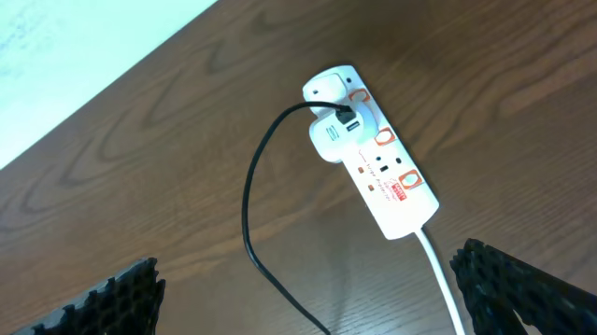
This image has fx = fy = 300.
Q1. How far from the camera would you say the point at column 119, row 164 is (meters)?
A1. 0.480 m

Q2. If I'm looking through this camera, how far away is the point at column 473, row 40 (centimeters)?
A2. 33.5 cm

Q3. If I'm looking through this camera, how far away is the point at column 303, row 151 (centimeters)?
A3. 38.4 cm

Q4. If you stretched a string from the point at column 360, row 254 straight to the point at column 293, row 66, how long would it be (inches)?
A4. 9.9 in

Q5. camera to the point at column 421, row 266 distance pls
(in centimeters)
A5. 32.7 cm

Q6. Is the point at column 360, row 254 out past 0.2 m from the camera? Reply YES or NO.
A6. YES

